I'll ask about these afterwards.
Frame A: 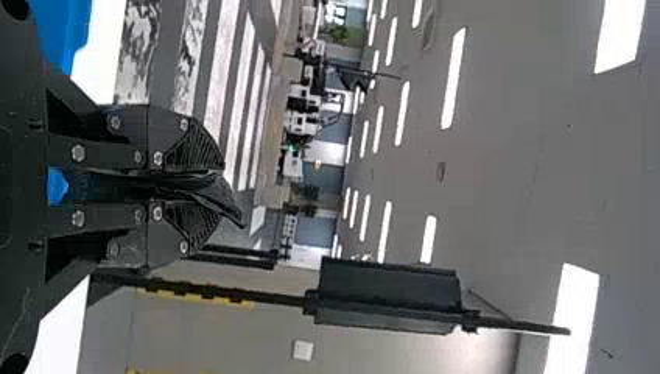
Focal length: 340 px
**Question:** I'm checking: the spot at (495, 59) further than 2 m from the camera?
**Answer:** yes

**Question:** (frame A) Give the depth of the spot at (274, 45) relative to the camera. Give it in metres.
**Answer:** 6.21 m

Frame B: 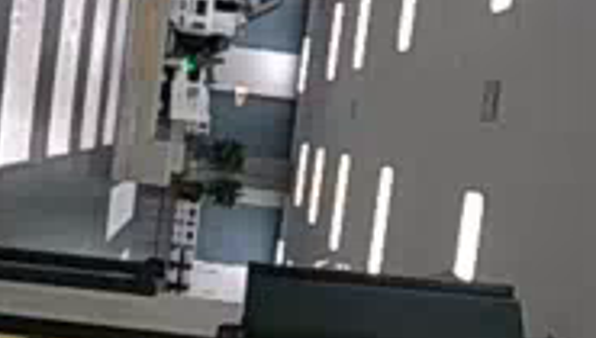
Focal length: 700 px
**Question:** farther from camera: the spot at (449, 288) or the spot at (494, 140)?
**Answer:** the spot at (494, 140)

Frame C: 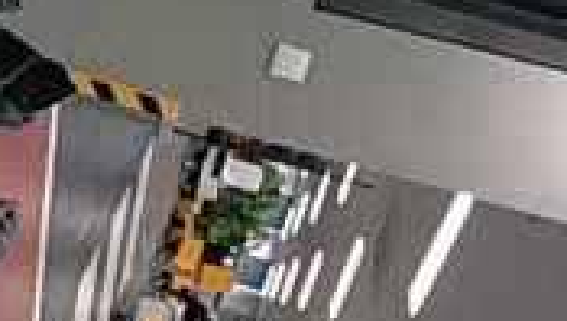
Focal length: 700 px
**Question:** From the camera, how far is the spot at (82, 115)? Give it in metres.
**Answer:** 4.44 m

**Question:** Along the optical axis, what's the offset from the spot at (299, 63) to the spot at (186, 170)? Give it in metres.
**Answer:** 7.07 m

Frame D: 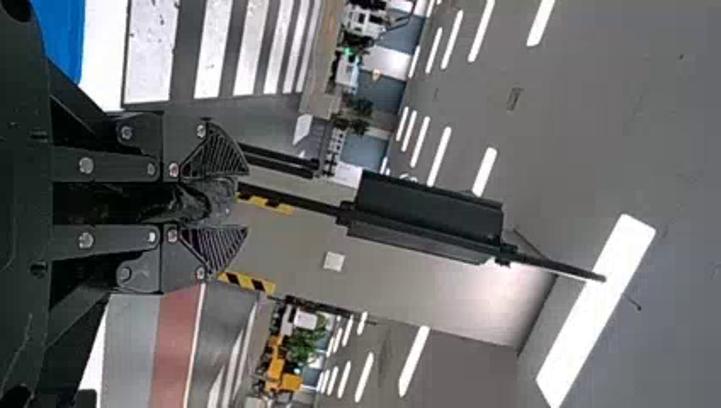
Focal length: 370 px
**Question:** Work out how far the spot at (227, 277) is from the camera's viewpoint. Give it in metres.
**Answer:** 2.56 m

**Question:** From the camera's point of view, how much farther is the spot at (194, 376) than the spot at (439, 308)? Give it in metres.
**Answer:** 1.54 m

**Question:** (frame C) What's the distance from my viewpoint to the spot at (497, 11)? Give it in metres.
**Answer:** 1.62 m

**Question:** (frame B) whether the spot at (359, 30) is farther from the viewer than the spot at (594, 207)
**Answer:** yes

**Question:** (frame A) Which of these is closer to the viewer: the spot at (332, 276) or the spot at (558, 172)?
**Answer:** the spot at (332, 276)

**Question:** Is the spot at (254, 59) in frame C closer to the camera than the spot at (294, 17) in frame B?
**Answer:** yes

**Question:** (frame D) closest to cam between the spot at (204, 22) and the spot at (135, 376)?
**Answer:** the spot at (204, 22)

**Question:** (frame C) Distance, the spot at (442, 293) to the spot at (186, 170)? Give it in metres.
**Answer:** 5.13 m

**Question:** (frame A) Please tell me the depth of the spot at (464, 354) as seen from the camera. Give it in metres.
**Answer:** 2.34 m

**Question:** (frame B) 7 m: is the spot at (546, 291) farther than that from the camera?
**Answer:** no

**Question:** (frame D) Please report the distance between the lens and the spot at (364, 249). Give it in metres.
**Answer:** 2.48 m

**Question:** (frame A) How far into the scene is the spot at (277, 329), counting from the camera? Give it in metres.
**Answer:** 2.26 m

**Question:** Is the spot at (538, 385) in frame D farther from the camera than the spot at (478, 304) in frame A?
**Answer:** no

